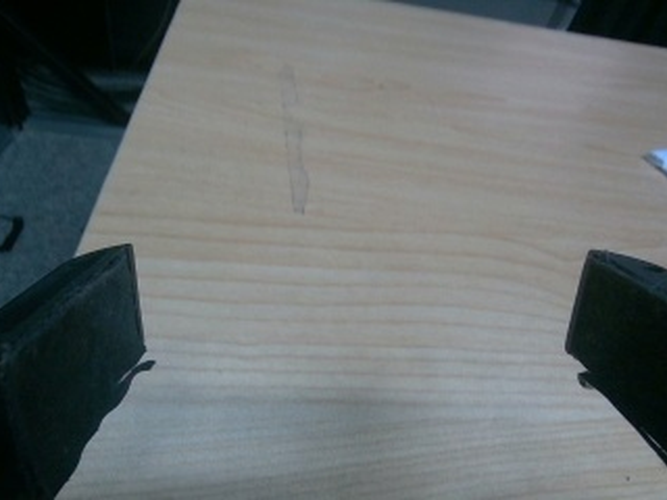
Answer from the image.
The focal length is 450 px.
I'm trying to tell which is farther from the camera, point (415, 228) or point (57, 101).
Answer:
point (57, 101)
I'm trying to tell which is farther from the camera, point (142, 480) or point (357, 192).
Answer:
point (357, 192)
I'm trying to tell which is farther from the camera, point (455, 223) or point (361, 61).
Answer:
point (361, 61)
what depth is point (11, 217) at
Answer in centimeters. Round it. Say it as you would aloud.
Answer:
ninety-seven centimetres
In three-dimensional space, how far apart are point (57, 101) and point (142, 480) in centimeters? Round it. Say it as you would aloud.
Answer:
one hundred thirty-five centimetres
